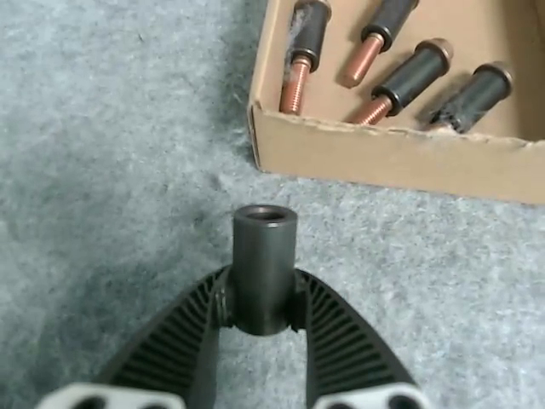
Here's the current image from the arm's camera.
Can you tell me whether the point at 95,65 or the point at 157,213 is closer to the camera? The point at 157,213 is the nearer one.
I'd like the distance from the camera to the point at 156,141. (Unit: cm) Estimated at 18.8 cm.
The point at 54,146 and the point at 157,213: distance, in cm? Best guess: 6.5 cm.
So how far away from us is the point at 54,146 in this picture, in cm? I'd estimate 18.7 cm.
